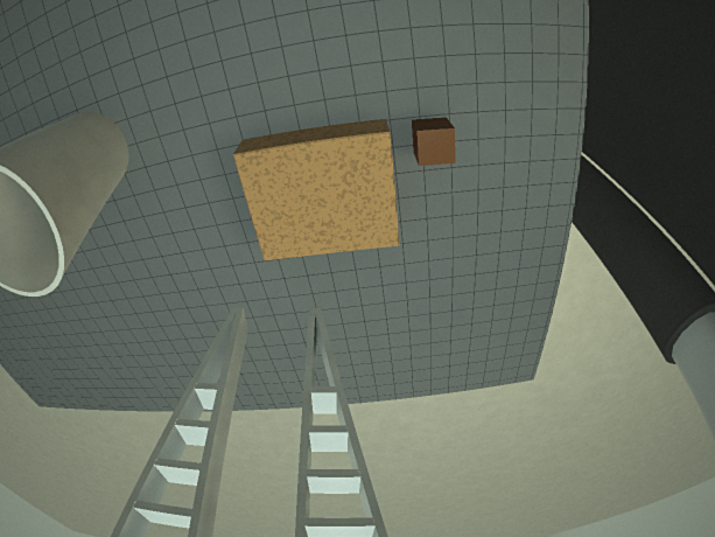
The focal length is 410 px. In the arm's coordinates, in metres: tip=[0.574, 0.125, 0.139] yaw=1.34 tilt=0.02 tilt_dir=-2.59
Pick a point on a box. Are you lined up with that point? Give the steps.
Box: at (321, 189)
Spot straight below the gripper: (308, 160)
Offset right in the image: about 0.007 m
Offset up in the image: about -0.017 m
Image right, in the arm's axes = (cos(yaw), sin(yaw)) = (cos(1.34), sin(1.34)) = (0.229, 0.973)
Image up, in the arm's axes = (-sin(yaw), cos(yaw)) = (-0.973, 0.229)
Move = offset right * image right + offset up * image up = 0.007 * (0.229, 0.973) + (-0.017) * (-0.973, 0.229) = (0.018, 0.003) m
Goal = tip + move = (0.574, 0.125) + (0.018, 0.003) = (0.592, 0.128) m
Length of the move = sqrt(0.018^2 + 0.003^2) = 0.018 m
Lined up (within 0.02 m)? 0.018 < 0.02, so yes
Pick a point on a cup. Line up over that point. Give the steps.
Cup: at (61, 186)
Spot straight below the gripper: (308, 160)
Offset right in the image: about -0.109 m
Offset up in the image: about 0.020 m, ignoring height (the point only appears below the landing spot because of the viewpoint)
Image right, in the arm's axes = (cos(yaw), sin(yaw)) = (cos(1.34), sin(1.34)) = (0.229, 0.973)
Image up, in the arm's axes = (-sin(yaw), cos(yaw)) = (-0.973, 0.229)
Move = offset right * image right + offset up * image up = -0.109 * (0.229, 0.973) + 0.020 * (-0.973, 0.229) = (-0.044, -0.101) m
Goal = tip + move = (0.574, 0.125) + (-0.044, -0.101) = (0.530, 0.024) m
Length of the move = sqrt((-0.044)^2 + (-0.101)^2) = 0.110 m
Lined up before the move (within 0.02 m)? 0.110 >= 0.02, so no
